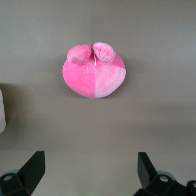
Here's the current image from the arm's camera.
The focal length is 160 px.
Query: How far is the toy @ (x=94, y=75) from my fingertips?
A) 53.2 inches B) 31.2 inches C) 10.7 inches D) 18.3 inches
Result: C
